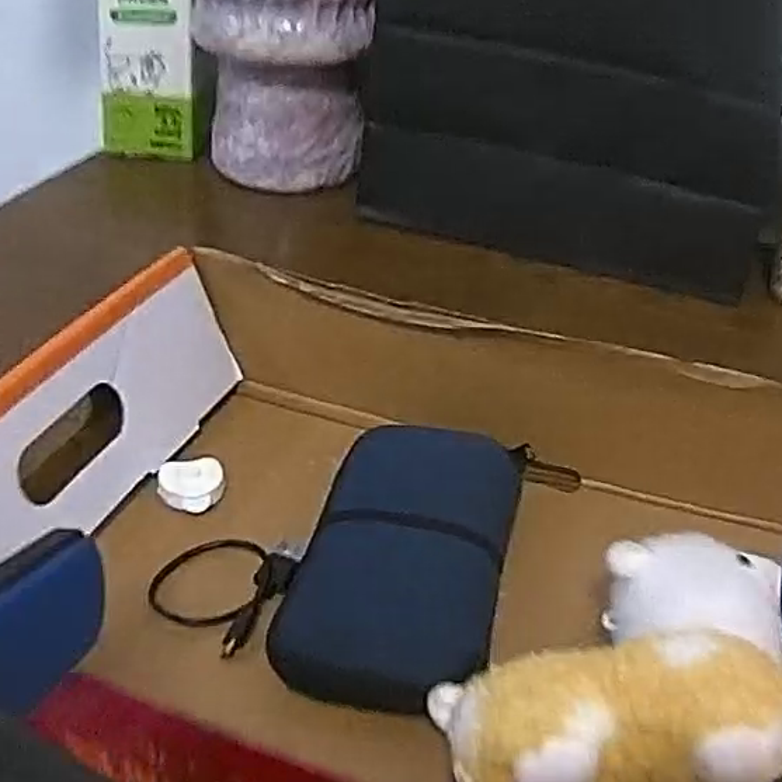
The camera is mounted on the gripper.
Is the width of the navy case @ x=385, y=614 above 3 cm? Reply YES or NO. YES.
Do you think the cardboard box @ x=236, y=360 or the navy case @ x=385, y=614 is closer to the camera? The navy case.
